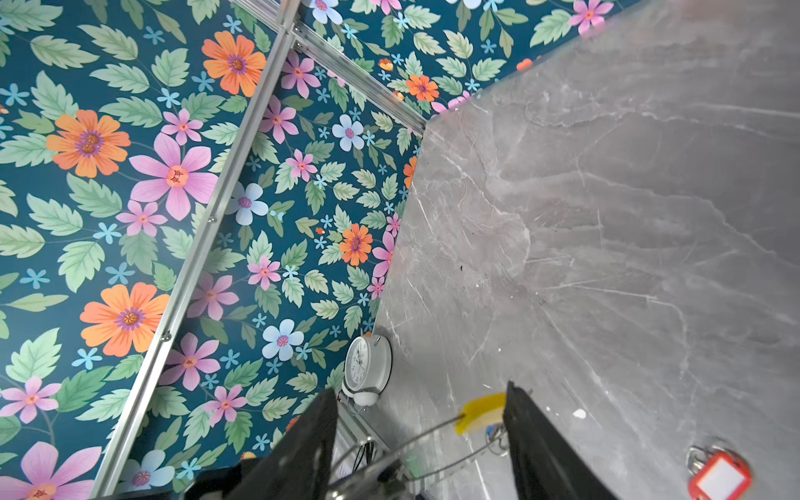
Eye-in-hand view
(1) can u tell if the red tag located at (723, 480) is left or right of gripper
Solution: right
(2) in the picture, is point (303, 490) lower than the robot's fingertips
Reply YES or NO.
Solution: YES
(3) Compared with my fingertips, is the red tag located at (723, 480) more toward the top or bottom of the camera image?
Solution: bottom
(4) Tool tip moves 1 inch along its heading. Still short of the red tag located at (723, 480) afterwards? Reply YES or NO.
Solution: YES
